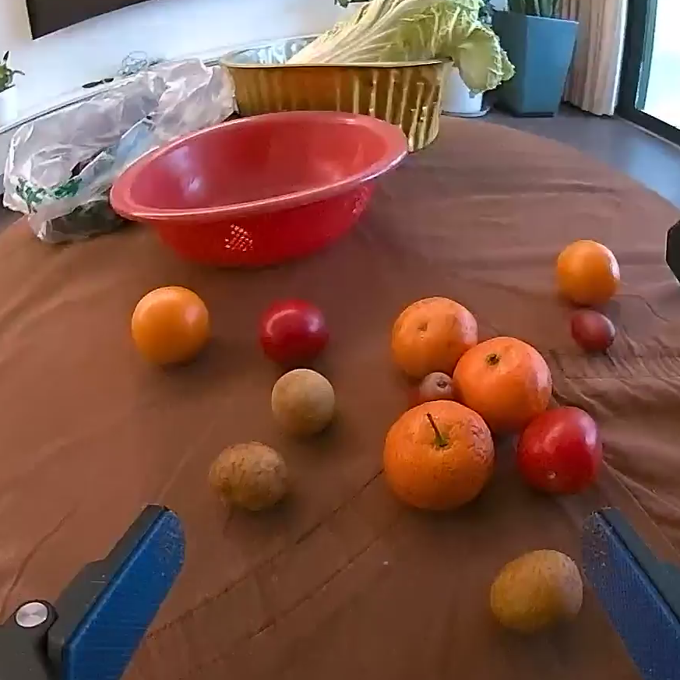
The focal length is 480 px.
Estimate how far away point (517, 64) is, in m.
1.873
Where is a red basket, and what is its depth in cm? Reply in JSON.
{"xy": [260, 184], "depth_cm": 35.1}
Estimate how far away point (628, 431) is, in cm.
18.5
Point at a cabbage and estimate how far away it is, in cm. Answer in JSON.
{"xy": [420, 21], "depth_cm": 32.6}
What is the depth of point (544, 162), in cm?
40.9
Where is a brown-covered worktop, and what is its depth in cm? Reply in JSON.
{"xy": [7, 438], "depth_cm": 19.1}
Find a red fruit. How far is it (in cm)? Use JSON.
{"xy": [558, 449], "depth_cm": 15.6}
